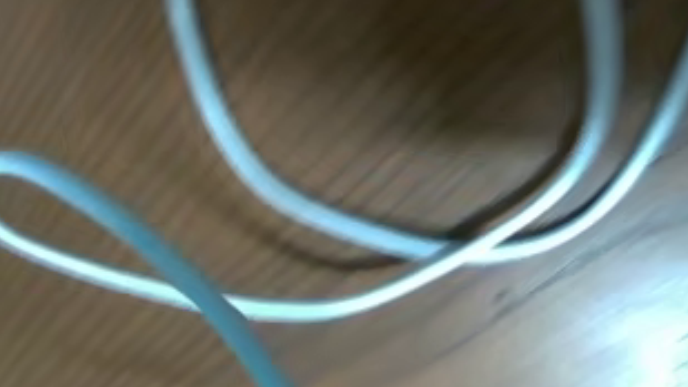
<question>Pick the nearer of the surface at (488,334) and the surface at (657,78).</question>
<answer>the surface at (657,78)</answer>
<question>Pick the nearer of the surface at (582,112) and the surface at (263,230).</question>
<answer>the surface at (582,112)</answer>
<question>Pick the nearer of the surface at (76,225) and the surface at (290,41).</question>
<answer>the surface at (290,41)</answer>
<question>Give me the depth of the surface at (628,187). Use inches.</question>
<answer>5.4 inches</answer>
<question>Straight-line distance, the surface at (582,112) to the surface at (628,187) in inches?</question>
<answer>0.7 inches</answer>
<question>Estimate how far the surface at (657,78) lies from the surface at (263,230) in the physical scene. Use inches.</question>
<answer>3.5 inches</answer>
